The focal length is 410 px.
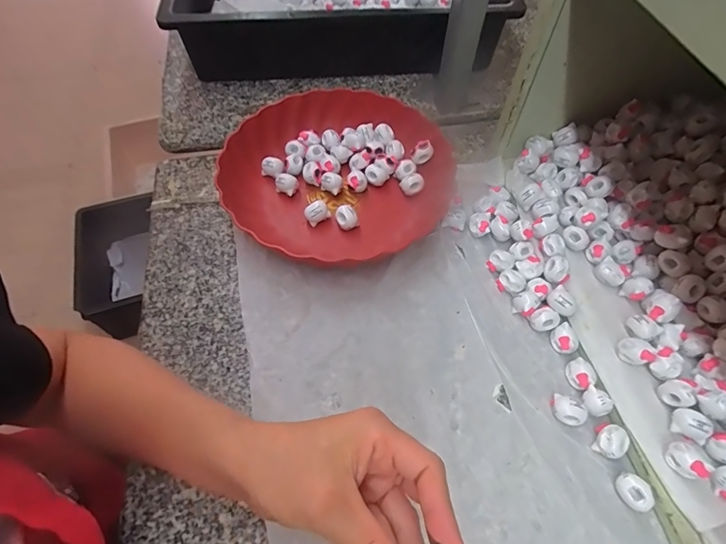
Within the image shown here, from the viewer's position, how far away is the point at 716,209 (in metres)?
0.37

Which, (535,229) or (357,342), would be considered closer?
(357,342)

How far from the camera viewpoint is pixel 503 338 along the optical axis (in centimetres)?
38.0

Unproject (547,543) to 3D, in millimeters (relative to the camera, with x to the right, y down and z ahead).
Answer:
(134, 197, 294)

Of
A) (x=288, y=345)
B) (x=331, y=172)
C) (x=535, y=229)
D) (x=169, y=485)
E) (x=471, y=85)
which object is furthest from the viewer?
(x=471, y=85)

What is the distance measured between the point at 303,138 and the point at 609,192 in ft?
1.13

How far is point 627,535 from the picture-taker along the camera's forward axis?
0.30m

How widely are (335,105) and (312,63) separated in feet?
0.38

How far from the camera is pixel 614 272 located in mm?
381

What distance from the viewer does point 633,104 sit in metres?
0.44

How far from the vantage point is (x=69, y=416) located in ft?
0.93

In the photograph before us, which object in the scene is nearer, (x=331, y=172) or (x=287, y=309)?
(x=287, y=309)

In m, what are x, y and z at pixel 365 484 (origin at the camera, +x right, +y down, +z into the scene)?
(0.001, 0.117, 0.224)

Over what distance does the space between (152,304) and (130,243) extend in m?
1.07

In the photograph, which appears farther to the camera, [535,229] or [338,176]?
[338,176]

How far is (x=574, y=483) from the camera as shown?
1.031 ft

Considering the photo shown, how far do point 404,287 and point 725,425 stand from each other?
0.912 ft

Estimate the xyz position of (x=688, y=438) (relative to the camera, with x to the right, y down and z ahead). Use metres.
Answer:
(0.255, 0.130, 0.318)

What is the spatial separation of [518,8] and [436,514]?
1.943ft

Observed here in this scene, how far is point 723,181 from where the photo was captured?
0.38 metres

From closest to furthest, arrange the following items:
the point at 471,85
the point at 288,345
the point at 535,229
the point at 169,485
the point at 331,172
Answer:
the point at 169,485
the point at 288,345
the point at 535,229
the point at 331,172
the point at 471,85

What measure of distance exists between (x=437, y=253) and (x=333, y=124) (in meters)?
0.22

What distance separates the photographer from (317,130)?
1.692ft
